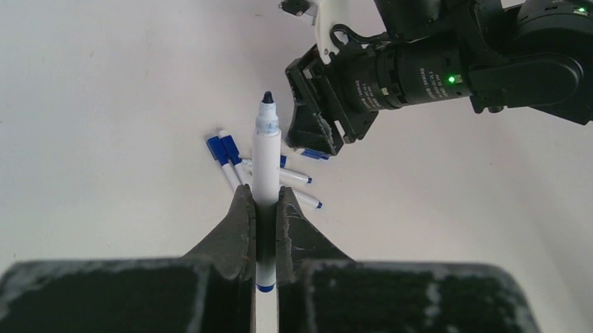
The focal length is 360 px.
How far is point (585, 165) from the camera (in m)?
0.584
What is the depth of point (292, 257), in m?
0.075
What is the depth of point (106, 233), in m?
0.327
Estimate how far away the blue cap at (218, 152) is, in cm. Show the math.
True size ≈ 3.2 cm
Opposite edges: (211, 138), (225, 164)
Size in pixels = sqrt((225 - 211)^2 + (164 - 138)^2) = 30 px
Distance = focal length * true size / size in pixels = 360 * 3.2 / 30 = 38.4 cm
